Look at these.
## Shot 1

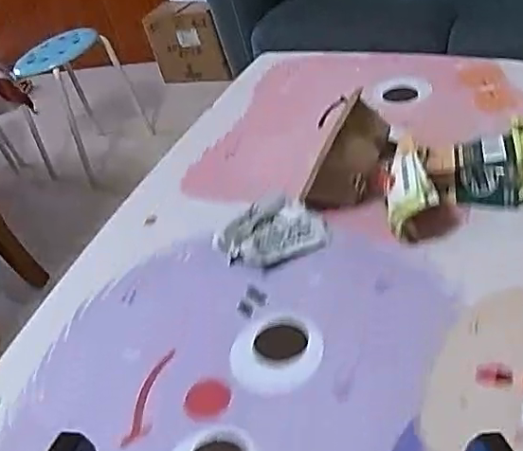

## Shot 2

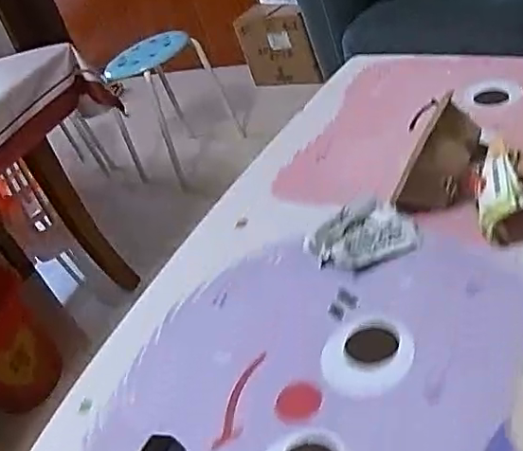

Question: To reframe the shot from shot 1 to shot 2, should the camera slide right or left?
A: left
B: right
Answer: A: left

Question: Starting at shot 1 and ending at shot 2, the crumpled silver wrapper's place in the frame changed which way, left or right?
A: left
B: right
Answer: B: right

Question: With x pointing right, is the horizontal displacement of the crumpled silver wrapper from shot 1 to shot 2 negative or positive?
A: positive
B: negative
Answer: A: positive

